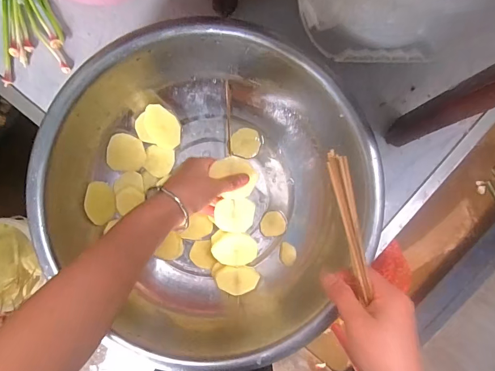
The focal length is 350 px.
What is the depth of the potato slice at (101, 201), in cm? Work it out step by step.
Edge pixels: (99, 181), (99, 226)
Physical size ≈ 6.0 cm
Apparent size = 226 - 181 = 45 px
Distance from the camera = focal length × physical size / apparent size = 350 × 6.0 / 45 = 46.7 cm
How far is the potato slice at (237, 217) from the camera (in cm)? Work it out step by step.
Edge pixels: (213, 215), (254, 215)
Physical size ≈ 5.4 cm
Apparent size = 254 - 213 = 41 px
Distance from the camera = focal length × physical size / apparent size = 350 × 5.4 / 41 = 46.1 cm
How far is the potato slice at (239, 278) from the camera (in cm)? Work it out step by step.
Edge pixels: (213, 276), (260, 277)
Physical size ≈ 6.2 cm
Apparent size = √((260 - 213)² + (277 - 276)²) = 47 px
Distance from the camera = focal length × physical size / apparent size = 350 × 6.2 / 47 = 46.2 cm
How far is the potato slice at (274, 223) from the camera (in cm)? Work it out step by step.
Edge pixels: (259, 224), (286, 224)
Physical size ≈ 3.9 cm
Apparent size = 286 - 259 = 27 px
Distance from the camera = focal length × physical size / apparent size = 350 × 3.9 / 27 = 50.6 cm
